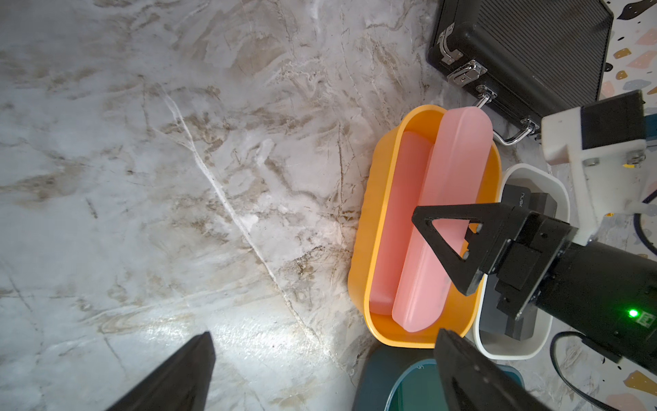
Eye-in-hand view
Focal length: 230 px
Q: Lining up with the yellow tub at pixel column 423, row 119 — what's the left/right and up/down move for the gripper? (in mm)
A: right 111 mm / up 60 mm
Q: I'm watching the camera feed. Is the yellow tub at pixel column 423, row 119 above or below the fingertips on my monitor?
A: above
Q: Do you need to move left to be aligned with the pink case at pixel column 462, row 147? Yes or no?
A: no
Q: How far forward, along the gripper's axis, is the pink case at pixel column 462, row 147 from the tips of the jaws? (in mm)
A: 157 mm
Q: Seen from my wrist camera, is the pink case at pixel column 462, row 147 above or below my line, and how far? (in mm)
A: up 42 mm
